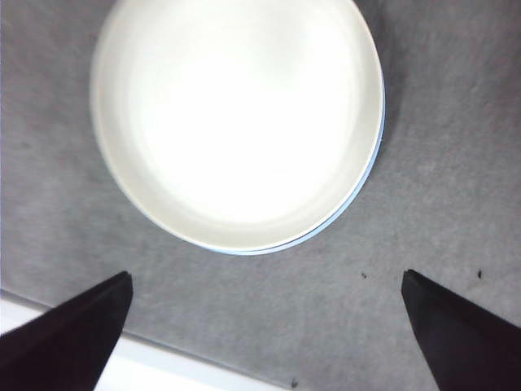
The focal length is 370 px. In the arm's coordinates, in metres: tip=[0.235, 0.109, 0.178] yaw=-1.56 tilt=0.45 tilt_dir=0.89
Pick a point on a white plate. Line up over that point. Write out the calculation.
White plate: at (236, 121)
Going straight down, the gripper lands at: (342, 217)
Offset right in the picture ≈ -0.080 m
Offset up in the picture ≈ 0.070 m
Picture right, in the arm's axes = (cos(yaw), sin(yaw)) = (cos(-1.56), sin(-1.56)) = (0.011, -1.000)
Picture up, in the arm's axes = (-sin(yaw), cos(yaw)) = (1.000, 0.011)
Move = offset right · picture right + offset up · picture up = -0.080 · (0.011, -1.000) + 0.070 · (1.000, 0.011) = (0.069, 0.081) m
Target = tip + move = (0.235, 0.109) + (0.069, 0.081) = (0.304, 0.190) m
Distance to move = √(0.069² + 0.081²) = 0.106 m
Lined up to begin with (within 0.02 m)? 0.106 ≥ 0.02, so no
